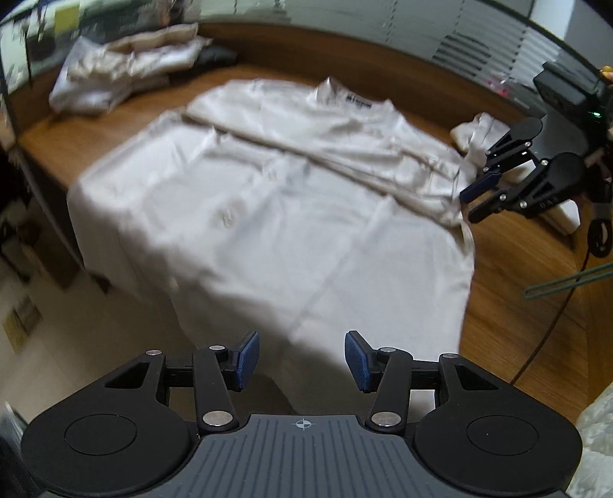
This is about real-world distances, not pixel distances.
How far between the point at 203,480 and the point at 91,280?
1.255 m

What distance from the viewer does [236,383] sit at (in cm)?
9.4

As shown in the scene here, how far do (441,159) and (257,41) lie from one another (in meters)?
0.540

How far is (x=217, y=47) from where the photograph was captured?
0.569m

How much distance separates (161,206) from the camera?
268 mm

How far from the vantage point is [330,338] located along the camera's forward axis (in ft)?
0.684

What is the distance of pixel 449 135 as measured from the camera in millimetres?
487

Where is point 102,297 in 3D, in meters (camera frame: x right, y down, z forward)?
(-0.792, 0.119, 0.922)

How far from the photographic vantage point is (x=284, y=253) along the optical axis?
25.1 centimetres

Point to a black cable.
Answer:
[552,325]

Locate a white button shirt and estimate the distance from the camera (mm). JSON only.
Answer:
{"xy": [268, 199], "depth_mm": 288}

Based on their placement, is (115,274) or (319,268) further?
(115,274)

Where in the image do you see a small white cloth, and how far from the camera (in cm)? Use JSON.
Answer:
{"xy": [479, 134], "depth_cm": 37.8}

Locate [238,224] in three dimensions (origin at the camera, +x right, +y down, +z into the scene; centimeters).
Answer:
(-6.2, -3.9, 26.1)

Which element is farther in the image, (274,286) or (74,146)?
(74,146)

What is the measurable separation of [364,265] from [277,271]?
0.077 m

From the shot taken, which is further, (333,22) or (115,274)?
(333,22)

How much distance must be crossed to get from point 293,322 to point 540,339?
0.267 m

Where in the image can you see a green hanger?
(567, 284)

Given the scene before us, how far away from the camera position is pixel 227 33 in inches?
22.14

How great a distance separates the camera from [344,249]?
262mm

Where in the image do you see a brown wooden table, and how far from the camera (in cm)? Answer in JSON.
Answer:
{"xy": [517, 307], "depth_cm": 25.0}
